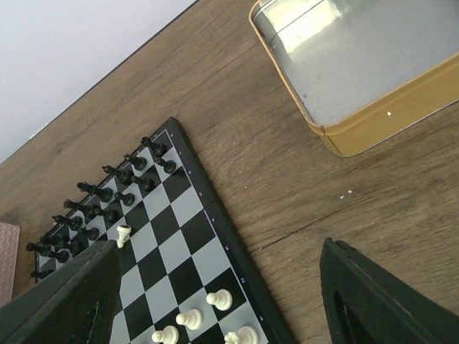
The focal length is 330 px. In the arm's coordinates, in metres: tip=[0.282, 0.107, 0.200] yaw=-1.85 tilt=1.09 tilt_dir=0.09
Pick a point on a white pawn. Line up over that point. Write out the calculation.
White pawn: at (191, 319)
Where the gripper would land: (369, 305)
Offset right in the image: about -0.136 m
Offset up in the image: about -0.007 m
Image right, in the arm's axes = (cos(yaw), sin(yaw)) = (cos(-1.85), sin(-1.85)) = (-0.276, -0.961)
Image up, in the arm's axes = (-sin(yaw), cos(yaw)) = (0.961, -0.276)
Move = offset right * image right + offset up * image up = -0.136 * (-0.276, -0.961) + (-0.007) * (0.961, -0.276) = (0.031, 0.133) m
Target = tip + move = (0.282, 0.107) + (0.031, 0.133) = (0.313, 0.240) m
Length of the move = sqrt(0.031^2 + 0.133^2) = 0.137 m
Already lined up (within 0.02 m)? 0.137 >= 0.02, so no
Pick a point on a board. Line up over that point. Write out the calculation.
Board: at (185, 252)
Where the gripper would land: (369, 305)
Offset right in the image: about -0.152 m
Offset up in the image: about 0.051 m
Image right, in the arm's axes = (cos(yaw), sin(yaw)) = (cos(-1.85), sin(-1.85)) = (-0.276, -0.961)
Image up, in the arm's axes = (-sin(yaw), cos(yaw)) = (0.961, -0.276)
Move = offset right * image right + offset up * image up = -0.152 * (-0.276, -0.961) + 0.051 * (0.961, -0.276) = (0.091, 0.132) m
Target = tip + move = (0.282, 0.107) + (0.091, 0.132) = (0.373, 0.239) m
Length of the move = sqrt(0.091^2 + 0.132^2) = 0.160 m
Already lined up (within 0.02 m)? 0.160 >= 0.02, so no
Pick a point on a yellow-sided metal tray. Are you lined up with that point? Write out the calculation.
Yellow-sided metal tray: at (370, 33)
Where the gripper would land: (369, 305)
Offset right in the image: about 0.055 m
Offset up in the image: about 0.239 m
Image right, in the arm's axes = (cos(yaw), sin(yaw)) = (cos(-1.85), sin(-1.85)) = (-0.276, -0.961)
Image up, in the arm's axes = (-sin(yaw), cos(yaw)) = (0.961, -0.276)
Move = offset right * image right + offset up * image up = 0.055 * (-0.276, -0.961) + 0.239 * (0.961, -0.276) = (0.214, -0.119) m
Target = tip + move = (0.282, 0.107) + (0.214, -0.119) = (0.496, -0.012) m
Length of the move = sqrt(0.214^2 + (-0.119)^2) = 0.245 m
Lined up (within 0.02 m)? 0.245 >= 0.02, so no
